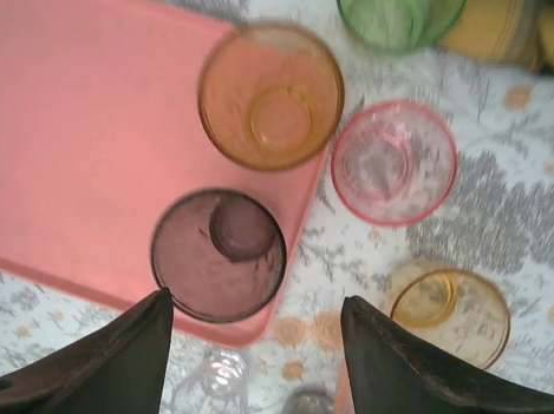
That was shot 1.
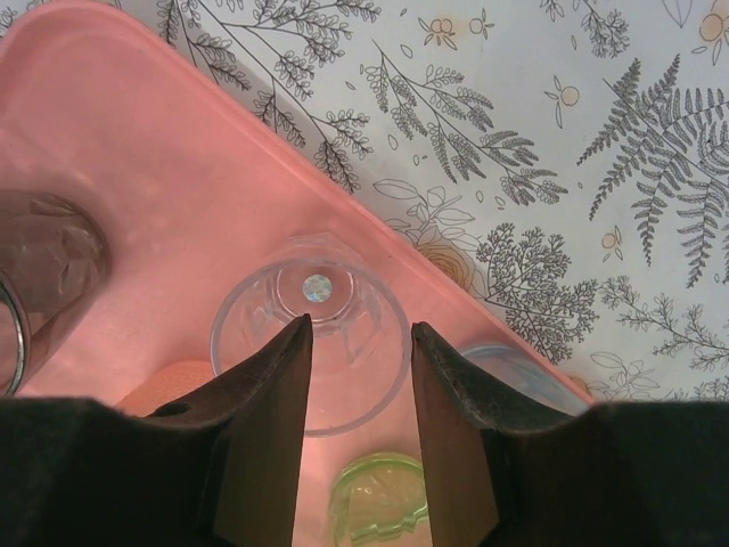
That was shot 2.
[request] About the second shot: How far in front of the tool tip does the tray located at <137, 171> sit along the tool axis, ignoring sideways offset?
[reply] 70 millimeters
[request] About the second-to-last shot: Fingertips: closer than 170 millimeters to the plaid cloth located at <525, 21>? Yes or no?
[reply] no
